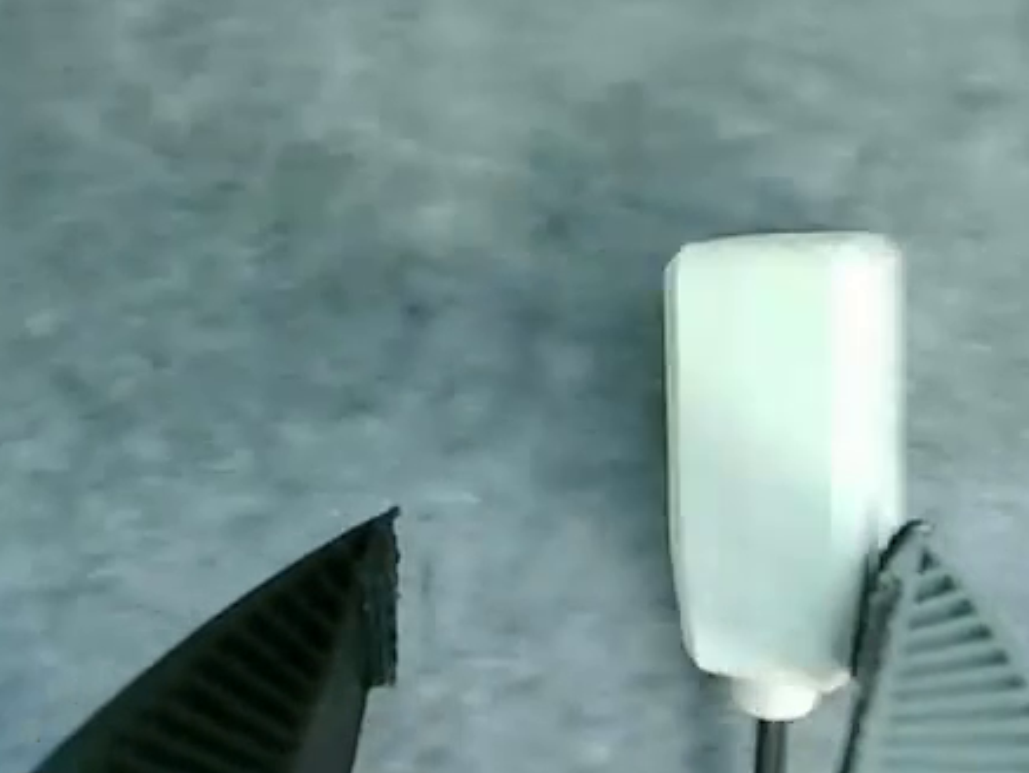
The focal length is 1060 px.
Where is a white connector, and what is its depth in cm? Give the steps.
Position in the image: (780, 321)
Endpoints: (670, 478), (901, 475)
Size in the image = √((901 - 670)² + (478 - 475)²) = 231 px
True size ≈ 2.7 cm
Depth = focal length · true size / size in the image = 1060 · 2.7 / 231 = 12.4 cm
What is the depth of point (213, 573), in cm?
14.4
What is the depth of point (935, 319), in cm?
13.5
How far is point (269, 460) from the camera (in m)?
0.142
